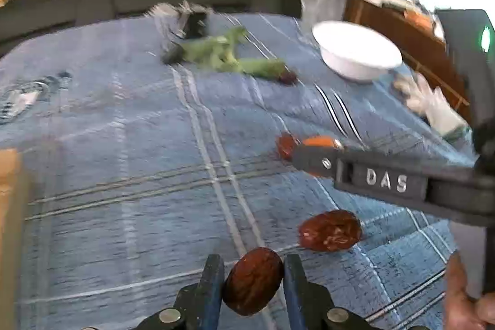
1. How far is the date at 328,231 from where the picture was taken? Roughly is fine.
It's about 17 centimeters away.
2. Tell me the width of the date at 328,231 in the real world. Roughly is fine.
Maybe 3 centimeters.
